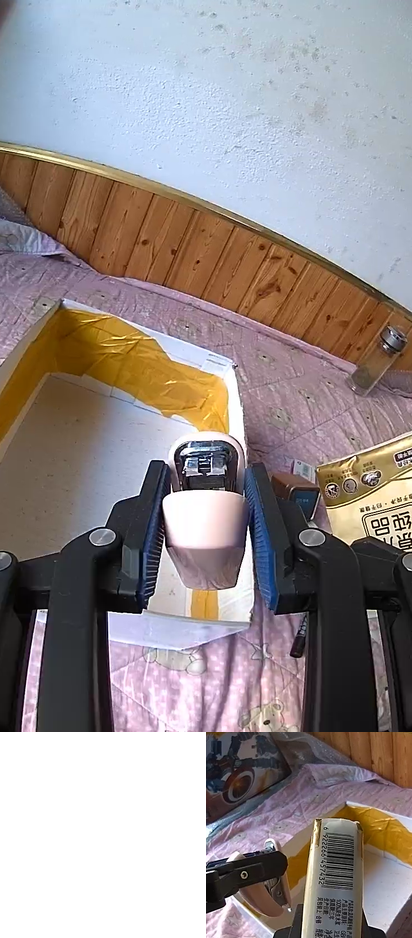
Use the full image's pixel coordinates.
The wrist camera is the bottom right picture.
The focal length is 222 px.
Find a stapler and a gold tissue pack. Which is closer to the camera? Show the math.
Stapler: pixel (276, 899), depth ≈ 17.0 cm
Gold tissue pack: pixel (335, 899), depth ≈ 8.9 cm
Compare the depths: 8.9 < 17.0
Closer to the camera: gold tissue pack
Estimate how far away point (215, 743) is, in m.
0.70
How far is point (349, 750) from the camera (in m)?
0.81
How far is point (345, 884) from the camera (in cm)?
9.1
